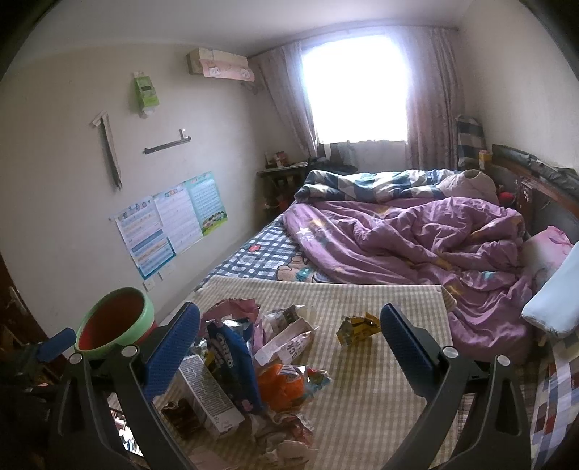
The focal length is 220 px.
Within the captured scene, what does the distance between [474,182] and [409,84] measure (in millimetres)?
1620

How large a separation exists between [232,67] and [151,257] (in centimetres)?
214.7

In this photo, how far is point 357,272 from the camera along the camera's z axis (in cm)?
91.7

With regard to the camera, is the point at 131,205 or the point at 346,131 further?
the point at 346,131

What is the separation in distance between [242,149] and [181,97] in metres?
1.06

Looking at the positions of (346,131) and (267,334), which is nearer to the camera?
(267,334)

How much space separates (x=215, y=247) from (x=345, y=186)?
1.40m

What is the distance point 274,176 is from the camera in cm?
296.5

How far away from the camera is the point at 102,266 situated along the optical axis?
3.794ft

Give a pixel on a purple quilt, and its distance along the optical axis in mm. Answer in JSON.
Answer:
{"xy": [416, 239], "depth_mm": 944}

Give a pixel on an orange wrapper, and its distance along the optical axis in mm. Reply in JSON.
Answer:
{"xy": [286, 389], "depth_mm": 203}

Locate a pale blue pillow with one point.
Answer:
(557,293)

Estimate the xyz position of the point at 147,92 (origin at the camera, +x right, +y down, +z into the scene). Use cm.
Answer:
(-116.6, -124.3, 121.7)

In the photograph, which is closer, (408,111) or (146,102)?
(146,102)

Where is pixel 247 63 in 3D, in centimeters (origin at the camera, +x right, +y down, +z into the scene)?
(-53.6, -226.1, 208.0)

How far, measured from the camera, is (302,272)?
3.561ft

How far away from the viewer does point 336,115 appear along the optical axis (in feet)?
7.95

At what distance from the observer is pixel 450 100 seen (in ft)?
5.31

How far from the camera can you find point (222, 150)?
87.10 inches

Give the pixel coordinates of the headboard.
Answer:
(543, 195)

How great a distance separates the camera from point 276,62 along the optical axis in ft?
7.23
